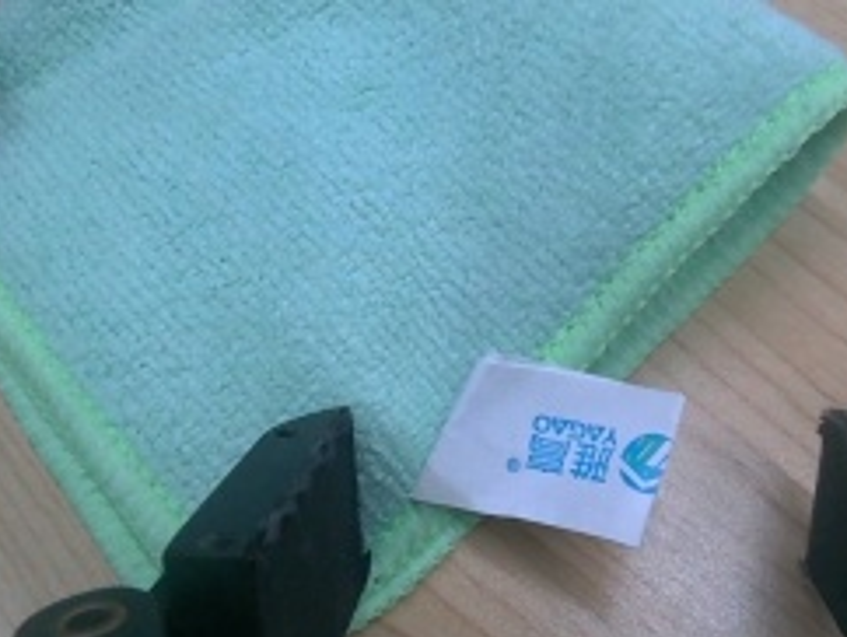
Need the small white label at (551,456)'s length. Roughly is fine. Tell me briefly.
Roughly 3 cm.

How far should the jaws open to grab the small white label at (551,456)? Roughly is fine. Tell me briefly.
About 2 cm.

